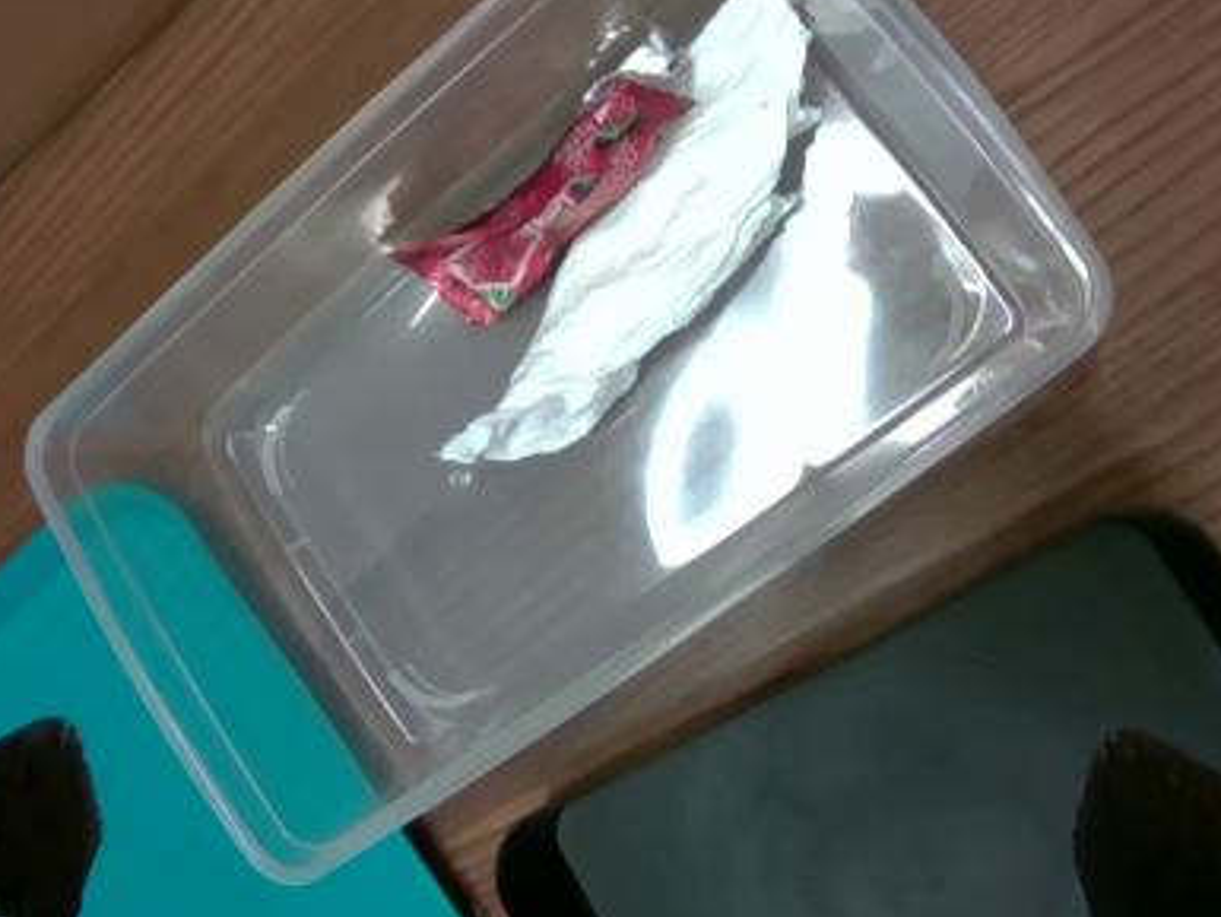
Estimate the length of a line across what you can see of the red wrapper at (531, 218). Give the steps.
Actual span: about 12.1 cm
Endpoints: (435, 291), (686, 102)
Span in pixels = sqrt((686 - 435)^2 + (291 - 102)^2) = 314 px
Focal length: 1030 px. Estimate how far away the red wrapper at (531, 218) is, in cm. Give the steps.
Depth = focal length * actual span / span in pixels = 1030 * 12.1 / 314 = 39.7 cm
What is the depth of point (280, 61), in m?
0.455
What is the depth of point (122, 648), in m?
0.350
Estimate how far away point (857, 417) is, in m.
0.378
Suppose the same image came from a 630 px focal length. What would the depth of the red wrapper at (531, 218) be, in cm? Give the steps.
Depth = focal length * actual span / span in pixels = 630 * 12.1 / 314 = 24.3 cm
